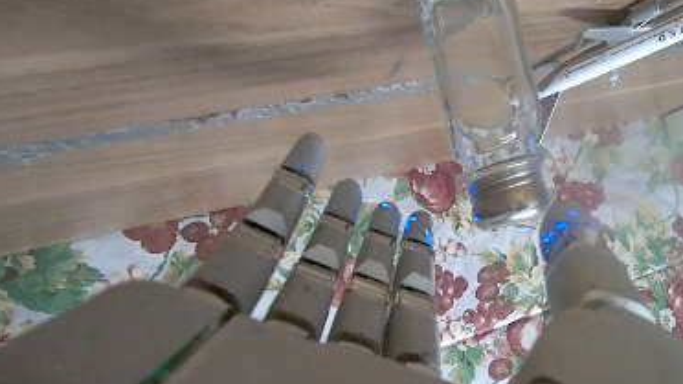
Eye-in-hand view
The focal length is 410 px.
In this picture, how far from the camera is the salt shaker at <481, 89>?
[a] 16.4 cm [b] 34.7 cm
[a] 16.4 cm
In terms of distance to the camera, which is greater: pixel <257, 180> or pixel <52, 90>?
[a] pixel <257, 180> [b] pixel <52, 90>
[a] pixel <257, 180>
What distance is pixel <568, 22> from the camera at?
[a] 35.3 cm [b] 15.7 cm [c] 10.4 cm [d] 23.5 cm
[d] 23.5 cm
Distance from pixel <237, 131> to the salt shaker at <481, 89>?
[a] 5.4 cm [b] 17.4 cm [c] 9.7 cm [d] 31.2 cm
[b] 17.4 cm
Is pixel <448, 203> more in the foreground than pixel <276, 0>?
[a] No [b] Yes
[a] No
